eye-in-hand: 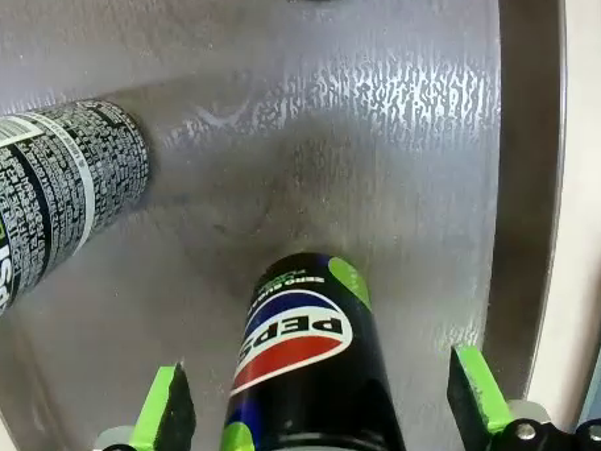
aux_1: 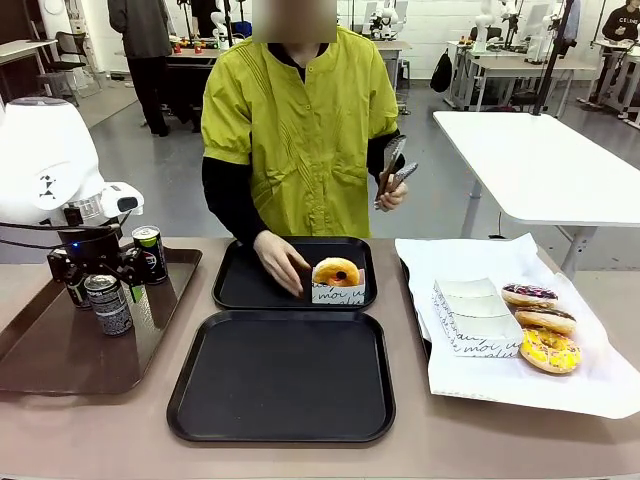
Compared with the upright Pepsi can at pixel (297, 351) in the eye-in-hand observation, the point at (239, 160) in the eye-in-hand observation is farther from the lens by 1.7 inches.
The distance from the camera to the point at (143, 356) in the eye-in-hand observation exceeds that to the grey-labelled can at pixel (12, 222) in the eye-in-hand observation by 5.2 inches.
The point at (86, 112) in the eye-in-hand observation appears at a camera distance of 6.2 inches.
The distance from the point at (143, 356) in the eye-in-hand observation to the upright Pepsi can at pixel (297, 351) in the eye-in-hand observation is 4.6 inches.
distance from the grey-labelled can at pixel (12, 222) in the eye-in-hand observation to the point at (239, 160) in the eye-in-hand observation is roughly 4.3 inches
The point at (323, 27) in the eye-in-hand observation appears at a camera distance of 6.9 inches.
